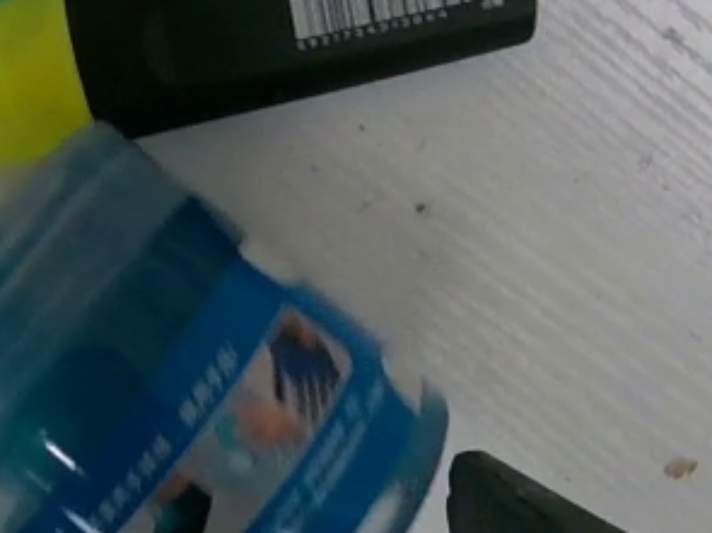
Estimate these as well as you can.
The distance from the surface at [124, 483] to the surface at [228, 391] is 18 mm.
The depth of the surface at [305, 464] is 121 mm.
Ranking the surface at [278, 297] and the surface at [324, 97] by depth, the farther comes out as the surface at [324, 97].
The range from the camera to the surface at [228, 391] is 119 mm.
Between the surface at [324, 97] and the surface at [278, 297], the distance is 55 mm.
